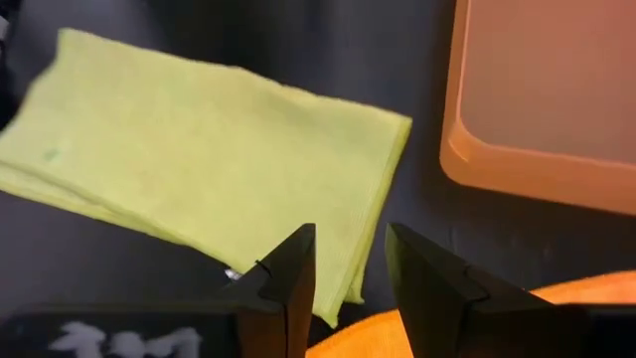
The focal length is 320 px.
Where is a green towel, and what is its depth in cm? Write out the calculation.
Position in the image: (157, 142)
Endpoints: (174, 242), (225, 67)
Size in pixels = √((225 - 174)² + (242 - 67)²) = 182 px
Physical size ≈ 14.6 cm
Depth = focal length × physical size / size in pixels = 320 × 14.6 / 182 = 25.7 cm
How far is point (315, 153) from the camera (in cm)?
23.3
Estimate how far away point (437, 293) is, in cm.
6.9
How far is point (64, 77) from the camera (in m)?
0.287
